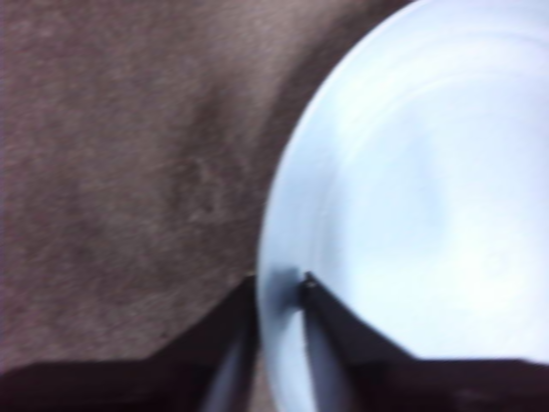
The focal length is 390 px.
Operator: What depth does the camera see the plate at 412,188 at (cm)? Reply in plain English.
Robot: Measured from the camera, the plate at 412,188 is 15.0 cm away.
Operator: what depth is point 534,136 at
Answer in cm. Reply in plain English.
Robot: In this image, the depth of point 534,136 is roughly 16.0 cm.
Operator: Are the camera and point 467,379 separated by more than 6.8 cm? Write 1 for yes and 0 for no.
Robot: 0
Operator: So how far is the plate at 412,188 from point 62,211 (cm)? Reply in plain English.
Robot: In the real scene, the plate at 412,188 and point 62,211 are separated by 12.3 cm, point to point.
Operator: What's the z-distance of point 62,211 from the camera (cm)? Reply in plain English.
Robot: The image puts point 62,211 at a depth of 12.6 cm.
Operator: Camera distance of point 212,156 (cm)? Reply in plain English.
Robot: In this image, the depth of point 212,156 is roughly 13.7 cm.
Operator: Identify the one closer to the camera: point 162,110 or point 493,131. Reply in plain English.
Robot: Out of point 162,110 and point 493,131, closest to the camera is point 162,110.
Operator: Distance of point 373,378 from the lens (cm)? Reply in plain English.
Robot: Along the camera's viewing axis, point 373,378 is 6.1 cm out.
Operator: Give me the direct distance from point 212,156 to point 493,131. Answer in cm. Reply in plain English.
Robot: The Euclidean distance from point 212,156 to point 493,131 measures 11.1 cm.
